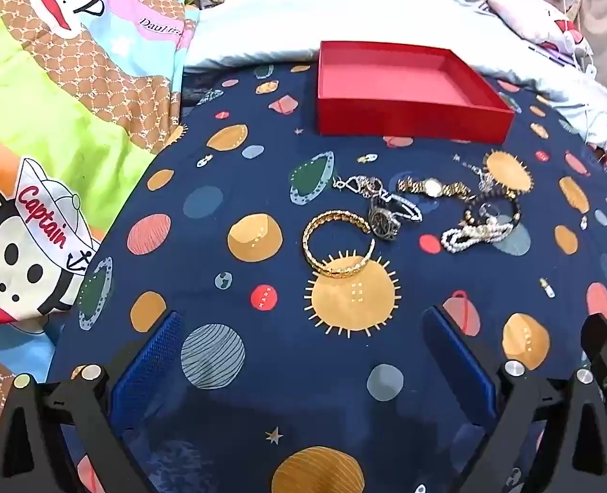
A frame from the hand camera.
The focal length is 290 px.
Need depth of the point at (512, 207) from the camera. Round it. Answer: 24 cm
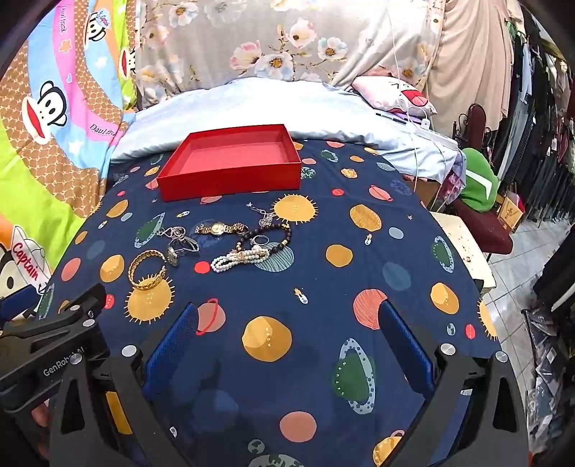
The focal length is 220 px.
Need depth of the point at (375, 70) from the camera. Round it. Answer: 92 cm
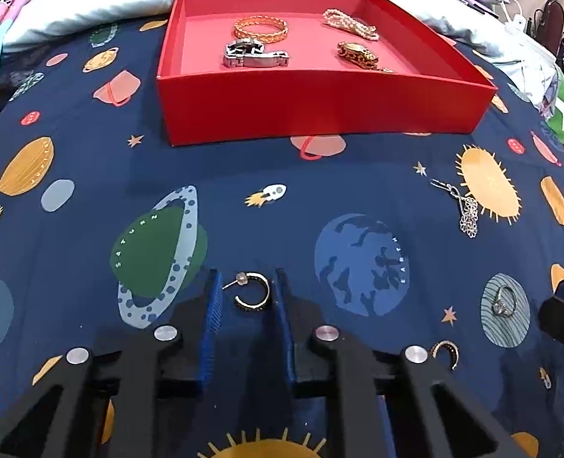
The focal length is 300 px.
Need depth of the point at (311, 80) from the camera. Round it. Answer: 14 cm
